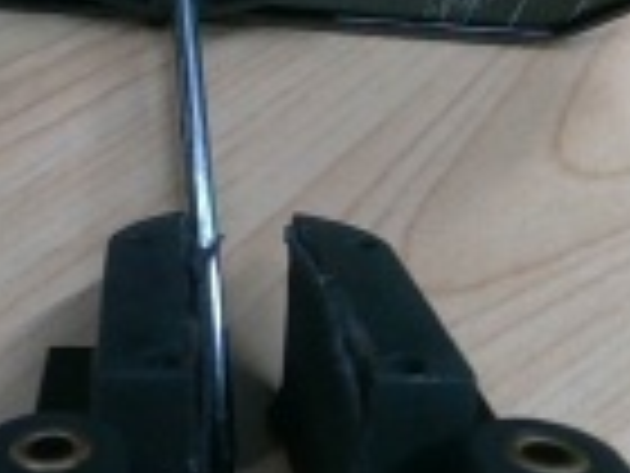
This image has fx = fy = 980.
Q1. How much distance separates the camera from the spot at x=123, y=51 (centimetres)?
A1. 13.5 cm from the camera.

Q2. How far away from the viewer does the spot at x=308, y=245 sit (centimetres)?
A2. 9.3 cm or so.

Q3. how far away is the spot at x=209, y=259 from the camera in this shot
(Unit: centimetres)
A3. Looks like 9.6 cm.

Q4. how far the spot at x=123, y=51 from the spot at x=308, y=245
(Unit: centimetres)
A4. That's roughly 5.6 cm.

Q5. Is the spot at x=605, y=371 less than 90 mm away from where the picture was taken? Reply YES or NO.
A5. NO

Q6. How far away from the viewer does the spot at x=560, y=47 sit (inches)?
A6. About 5.8 in.

